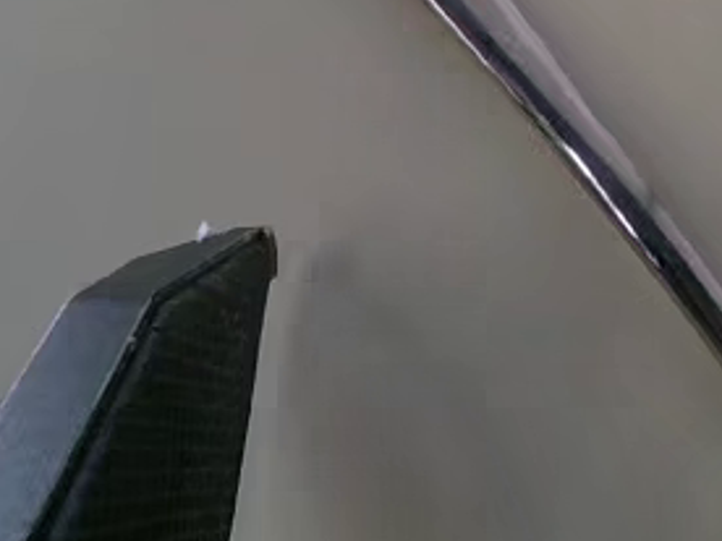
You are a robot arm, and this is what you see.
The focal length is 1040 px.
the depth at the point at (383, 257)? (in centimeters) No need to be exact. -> 11
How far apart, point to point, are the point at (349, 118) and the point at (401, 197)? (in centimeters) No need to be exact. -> 1
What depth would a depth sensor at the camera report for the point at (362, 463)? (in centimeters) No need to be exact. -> 11
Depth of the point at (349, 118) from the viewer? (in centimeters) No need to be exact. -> 11
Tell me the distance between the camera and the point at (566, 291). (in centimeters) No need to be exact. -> 11
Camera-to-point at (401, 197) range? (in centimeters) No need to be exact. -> 11
